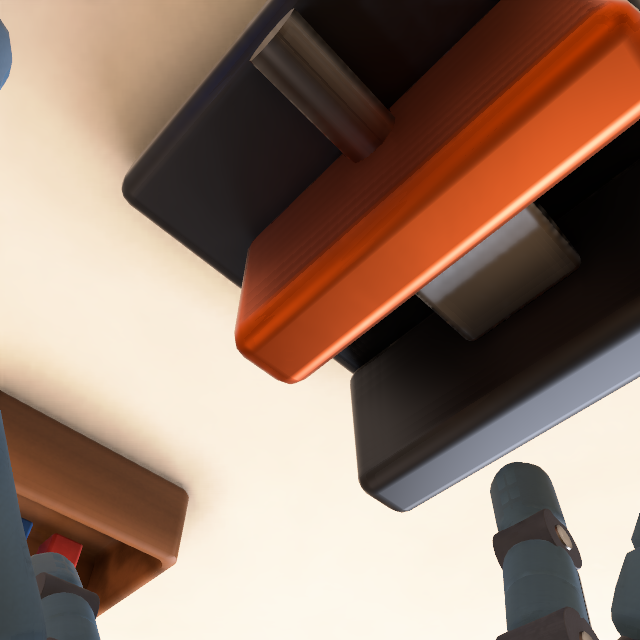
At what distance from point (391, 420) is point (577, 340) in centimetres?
7.8

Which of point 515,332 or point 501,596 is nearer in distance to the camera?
point 515,332

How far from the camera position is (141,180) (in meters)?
0.220

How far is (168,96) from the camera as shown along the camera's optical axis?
230 millimetres

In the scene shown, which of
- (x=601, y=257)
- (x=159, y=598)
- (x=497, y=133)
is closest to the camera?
(x=497, y=133)

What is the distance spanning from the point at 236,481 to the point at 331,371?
11.0 cm

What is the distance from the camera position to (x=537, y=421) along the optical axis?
20.1 cm

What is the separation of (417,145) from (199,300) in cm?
15.9

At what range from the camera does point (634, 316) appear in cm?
17.7

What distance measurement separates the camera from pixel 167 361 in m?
0.311

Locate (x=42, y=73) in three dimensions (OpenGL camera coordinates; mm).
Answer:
(-108, 96, -224)

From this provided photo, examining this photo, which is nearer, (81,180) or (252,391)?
(81,180)

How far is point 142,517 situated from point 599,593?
365mm

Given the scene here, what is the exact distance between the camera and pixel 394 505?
0.228 m

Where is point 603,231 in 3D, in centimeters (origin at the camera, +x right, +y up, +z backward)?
(10.0, 3.1, -20.4)

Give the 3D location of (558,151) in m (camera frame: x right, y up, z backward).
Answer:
(0.059, 0.042, -0.144)

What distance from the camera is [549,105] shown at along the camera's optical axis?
0.137 m

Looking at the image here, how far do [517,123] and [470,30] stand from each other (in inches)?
2.44

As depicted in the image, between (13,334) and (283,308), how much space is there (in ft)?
0.638

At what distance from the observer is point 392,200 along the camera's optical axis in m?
0.155

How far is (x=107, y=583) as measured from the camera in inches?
14.74

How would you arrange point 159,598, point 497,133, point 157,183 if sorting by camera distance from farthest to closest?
1. point 159,598
2. point 157,183
3. point 497,133
